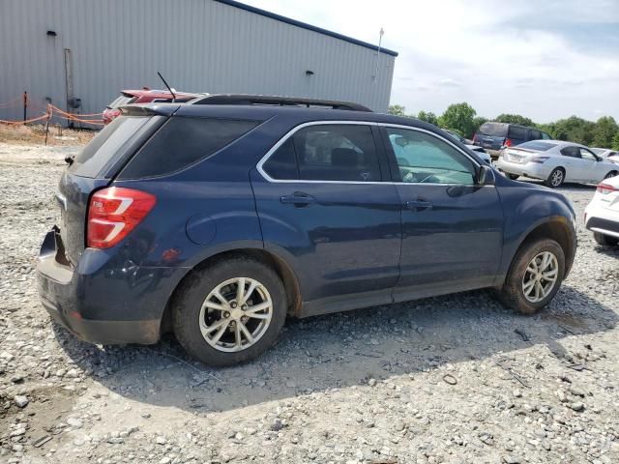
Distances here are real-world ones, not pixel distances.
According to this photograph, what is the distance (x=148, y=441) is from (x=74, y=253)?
120 cm

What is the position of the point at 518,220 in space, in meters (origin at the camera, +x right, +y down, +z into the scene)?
(1.82, -0.10, 4.28)

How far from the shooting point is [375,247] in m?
3.58

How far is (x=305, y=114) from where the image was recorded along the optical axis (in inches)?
136

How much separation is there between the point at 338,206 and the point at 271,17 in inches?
864

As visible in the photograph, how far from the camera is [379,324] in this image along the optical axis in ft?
13.6

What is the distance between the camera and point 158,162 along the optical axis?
2939mm

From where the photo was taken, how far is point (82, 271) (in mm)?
2803

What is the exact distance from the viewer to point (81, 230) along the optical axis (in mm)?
2881

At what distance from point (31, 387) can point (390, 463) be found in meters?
2.11

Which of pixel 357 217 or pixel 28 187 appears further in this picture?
pixel 28 187

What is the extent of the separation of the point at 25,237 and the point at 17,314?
83.3 inches

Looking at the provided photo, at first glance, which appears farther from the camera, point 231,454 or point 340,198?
point 340,198

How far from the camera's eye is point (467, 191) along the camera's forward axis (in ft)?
13.3

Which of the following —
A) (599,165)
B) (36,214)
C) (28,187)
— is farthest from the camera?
(599,165)

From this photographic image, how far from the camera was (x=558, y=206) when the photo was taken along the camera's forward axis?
4570mm

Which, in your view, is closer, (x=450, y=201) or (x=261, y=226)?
(x=261, y=226)

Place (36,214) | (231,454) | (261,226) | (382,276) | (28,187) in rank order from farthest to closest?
(28,187) > (36,214) > (382,276) > (261,226) > (231,454)

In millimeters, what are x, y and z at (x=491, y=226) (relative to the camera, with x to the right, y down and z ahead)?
(1533, -45, 4133)

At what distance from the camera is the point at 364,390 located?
10.4ft

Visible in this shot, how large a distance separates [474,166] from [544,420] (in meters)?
2.05

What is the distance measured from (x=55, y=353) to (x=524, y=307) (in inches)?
152

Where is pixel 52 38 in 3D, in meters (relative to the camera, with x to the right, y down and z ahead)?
(-9.65, -7.29, 18.47)
